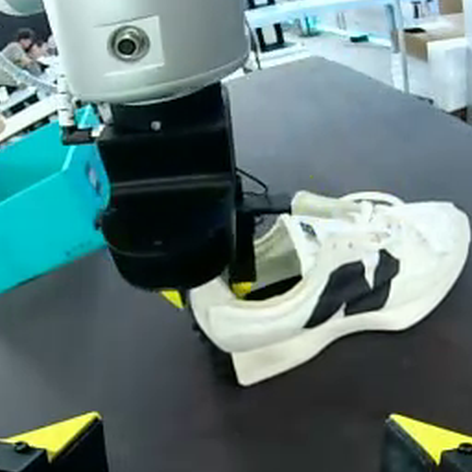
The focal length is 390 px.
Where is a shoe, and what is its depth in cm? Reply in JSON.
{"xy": [364, 262], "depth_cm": 30.6}
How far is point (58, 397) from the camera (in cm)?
38.1
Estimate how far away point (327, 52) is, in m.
3.725
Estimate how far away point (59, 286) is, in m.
0.526
